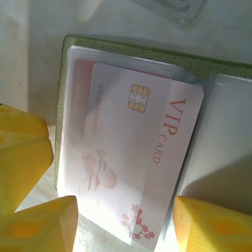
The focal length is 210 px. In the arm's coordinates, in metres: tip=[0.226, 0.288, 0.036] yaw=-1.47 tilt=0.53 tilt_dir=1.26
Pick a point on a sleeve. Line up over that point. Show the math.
Sleeve: at (129, 158)
Spot straight below the gripper: (136, 193)
Offset right in the image ≈ -0.004 m
Offset up in the image ≈ 0.019 m
Image right, in the arm's axes = (cos(yaw), sin(yaw)) = (cos(-1.47), sin(-1.47)) = (0.101, -0.995)
Image up, in the arm's axes = (-sin(yaw), cos(yaw)) = (0.995, 0.101)
Move = offset right * image right + offset up * image up = -0.004 * (0.101, -0.995) + 0.019 * (0.995, 0.101) = (0.019, 0.006) m
Goal = tip + move = (0.226, 0.288) + (0.019, 0.006) = (0.245, 0.294) m
Distance to move = sqrt(0.019^2 + 0.006^2) = 0.01992 m
Lined up before the move (within 0.02 m)? 0.01992 < 0.02, so yes
